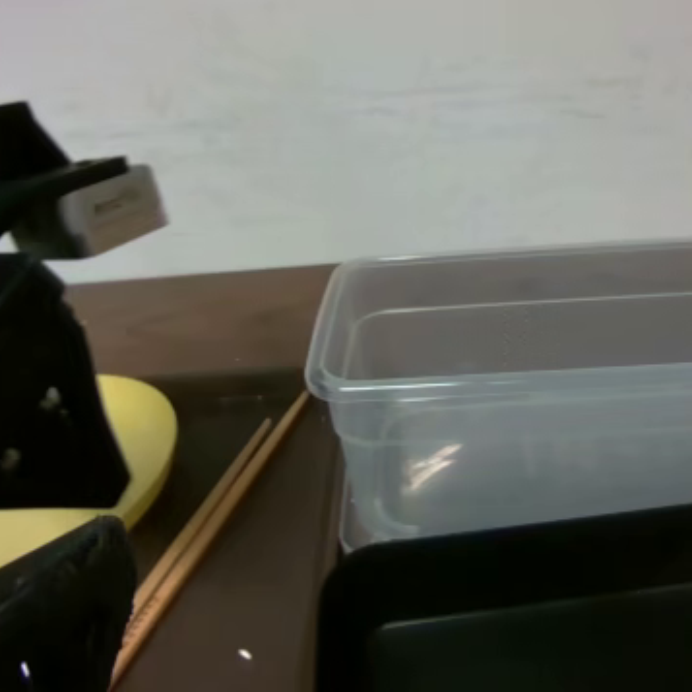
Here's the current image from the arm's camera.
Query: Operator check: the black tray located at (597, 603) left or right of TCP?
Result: right
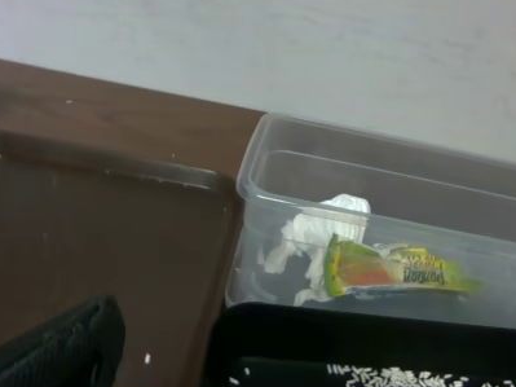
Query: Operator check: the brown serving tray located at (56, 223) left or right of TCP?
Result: left
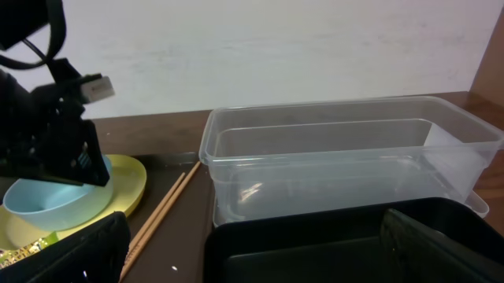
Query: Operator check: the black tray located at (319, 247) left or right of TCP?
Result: right
